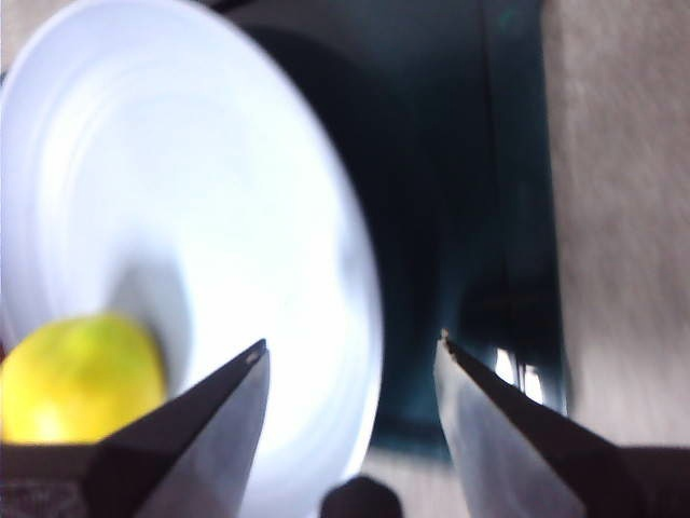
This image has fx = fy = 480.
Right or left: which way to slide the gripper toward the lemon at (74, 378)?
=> With respect to the fingers, the lemon at (74, 378) is located on the left.
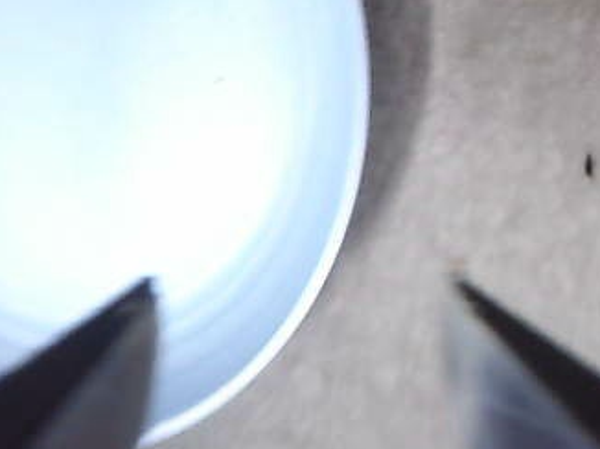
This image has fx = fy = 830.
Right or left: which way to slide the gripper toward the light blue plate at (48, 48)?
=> With respect to the fingers, the light blue plate at (48, 48) is located on the left.
